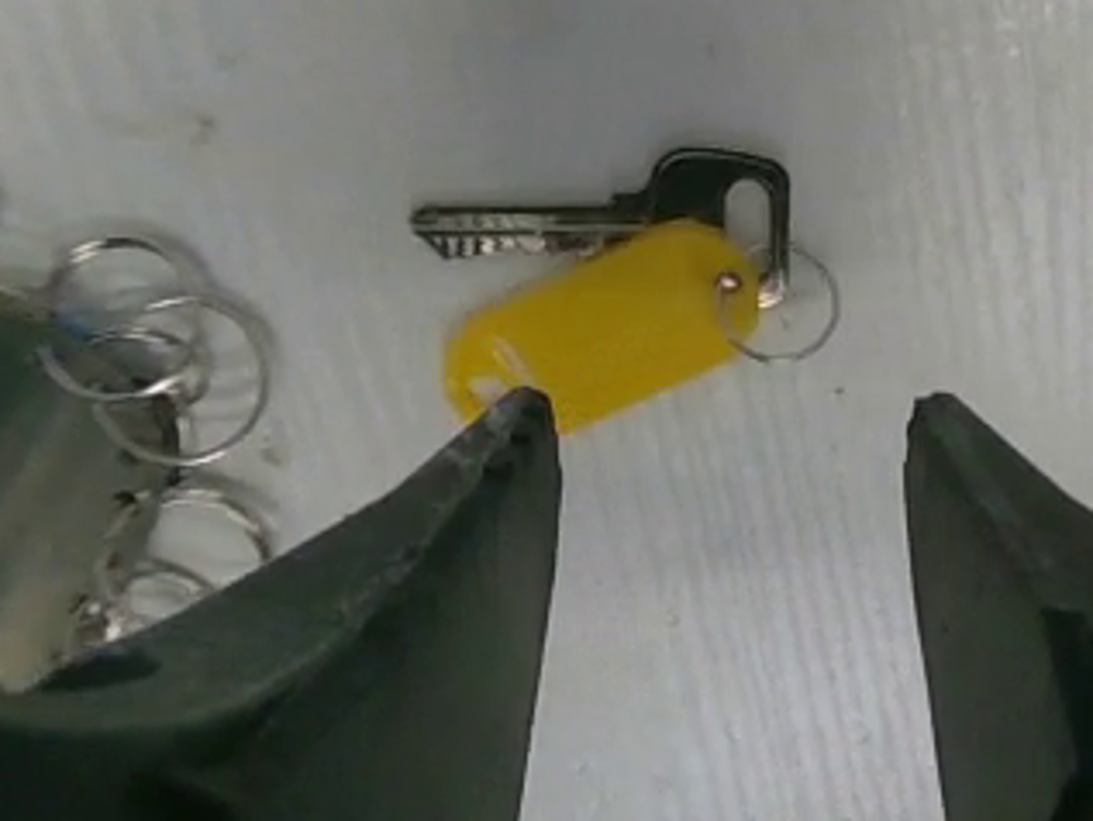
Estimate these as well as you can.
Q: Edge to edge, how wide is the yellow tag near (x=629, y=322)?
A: roughly 0.8 inches
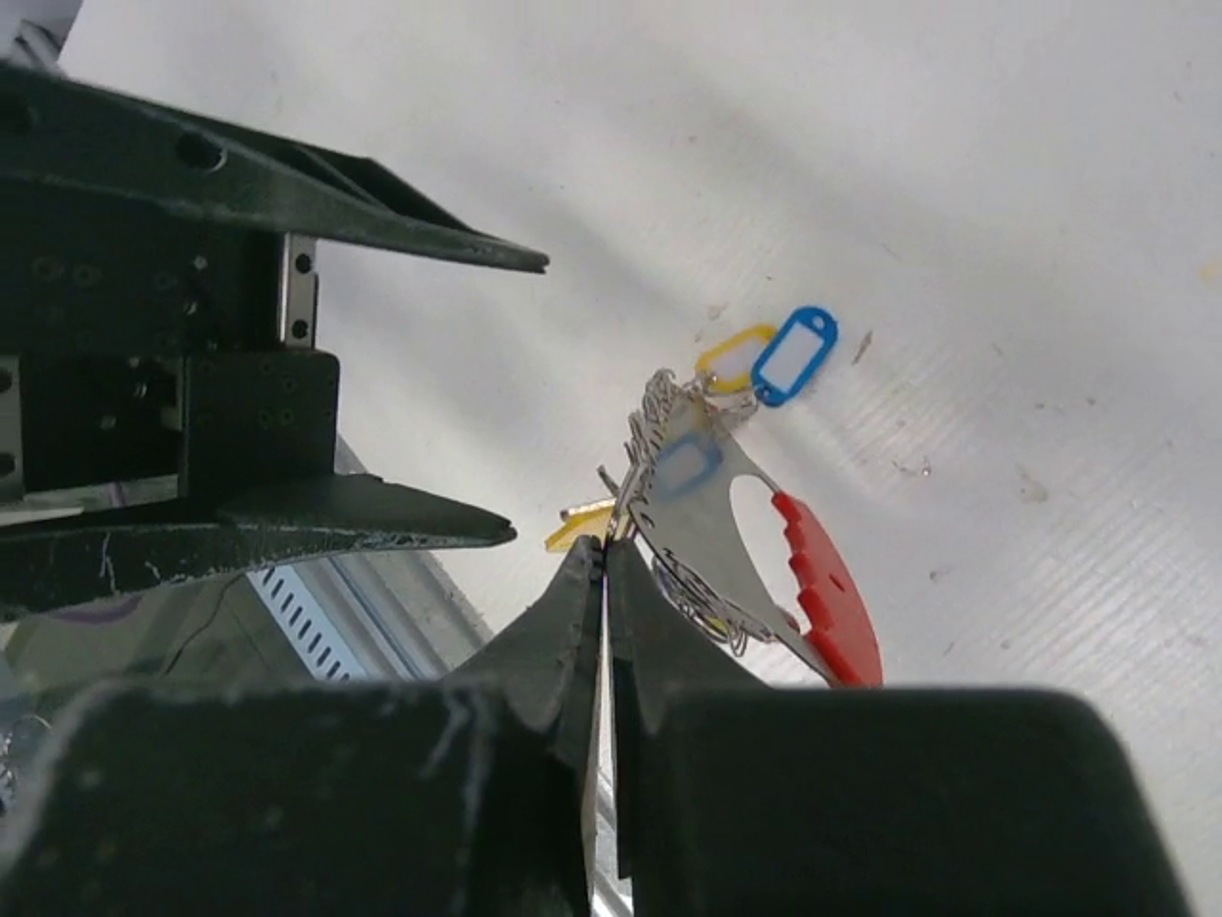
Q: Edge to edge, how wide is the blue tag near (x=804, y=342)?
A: roughly 0.9 inches
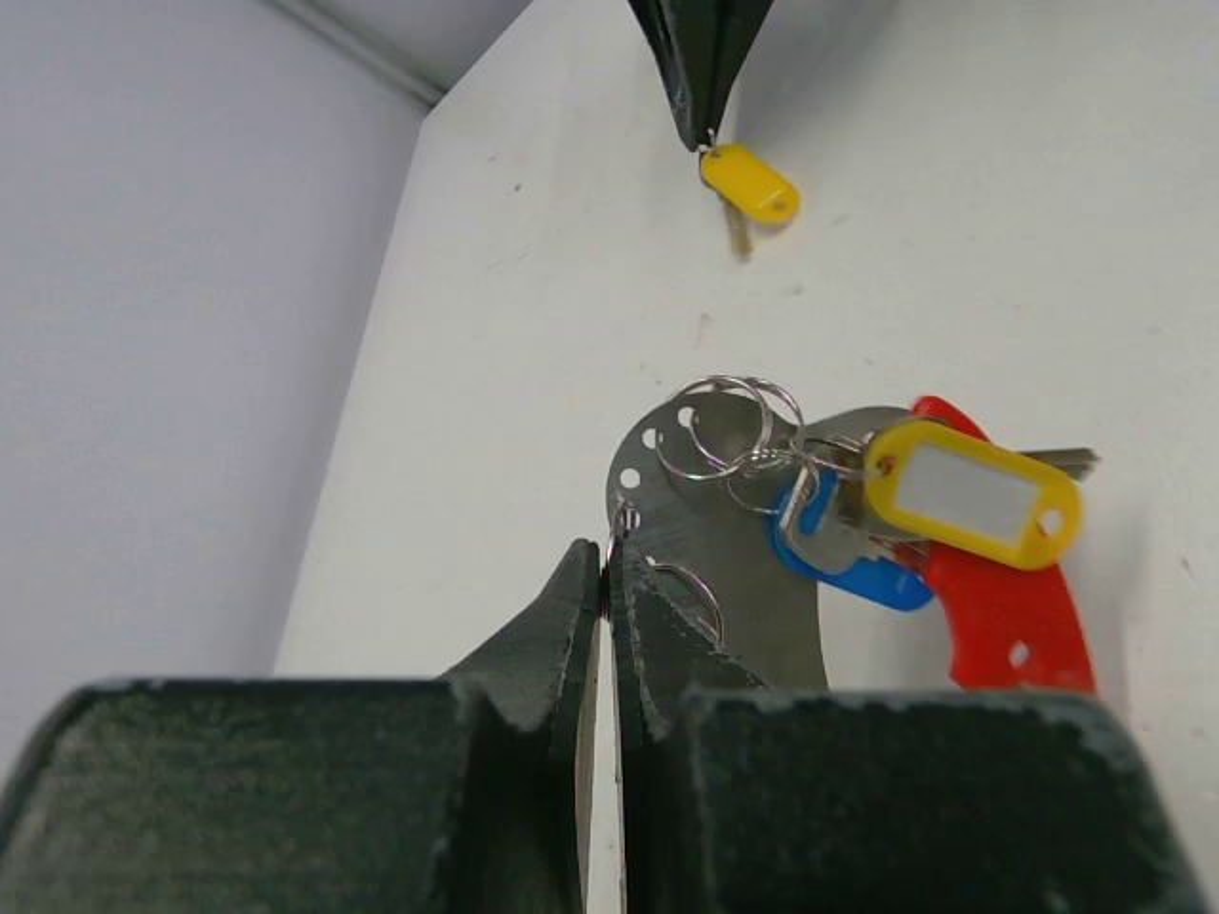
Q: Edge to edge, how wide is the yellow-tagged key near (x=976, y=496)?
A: roughly 0.8 inches
